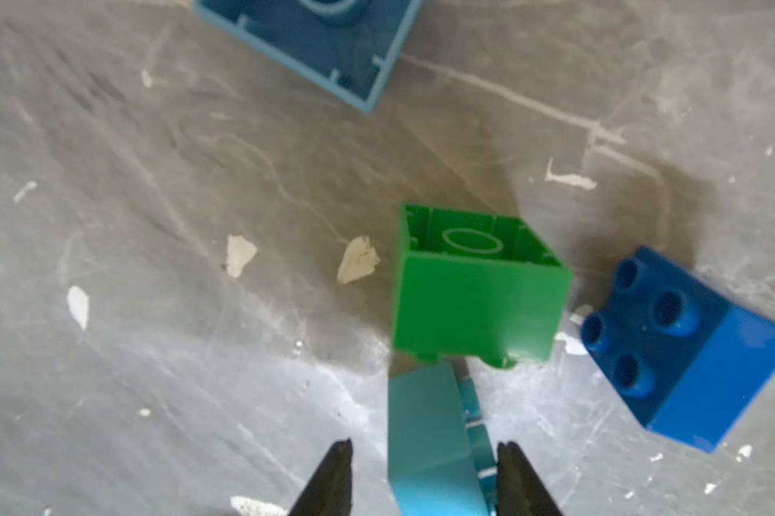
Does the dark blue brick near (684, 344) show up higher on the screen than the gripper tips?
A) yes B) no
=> A) yes
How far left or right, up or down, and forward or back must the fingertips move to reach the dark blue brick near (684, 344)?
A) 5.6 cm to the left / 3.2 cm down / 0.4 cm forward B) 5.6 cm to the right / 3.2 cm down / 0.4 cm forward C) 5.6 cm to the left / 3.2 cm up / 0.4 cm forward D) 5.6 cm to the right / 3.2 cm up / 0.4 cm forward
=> D) 5.6 cm to the right / 3.2 cm up / 0.4 cm forward
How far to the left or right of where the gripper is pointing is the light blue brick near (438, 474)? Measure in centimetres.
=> 0.4 cm to the right
